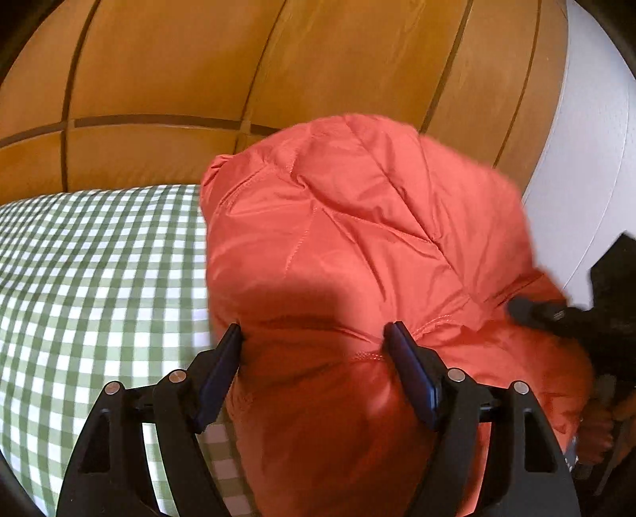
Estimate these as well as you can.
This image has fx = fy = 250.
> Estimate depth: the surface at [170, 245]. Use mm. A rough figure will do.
290
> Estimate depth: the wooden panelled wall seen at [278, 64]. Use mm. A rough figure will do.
294
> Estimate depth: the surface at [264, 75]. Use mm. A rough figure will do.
301
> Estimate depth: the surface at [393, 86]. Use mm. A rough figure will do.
369
